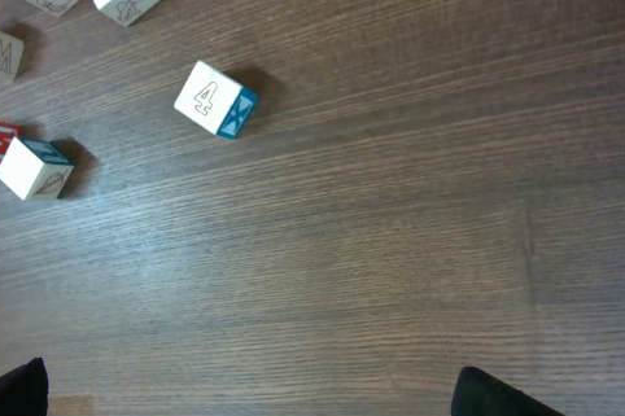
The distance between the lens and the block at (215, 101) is 23 cm.
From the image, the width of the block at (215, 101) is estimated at 4 cm.
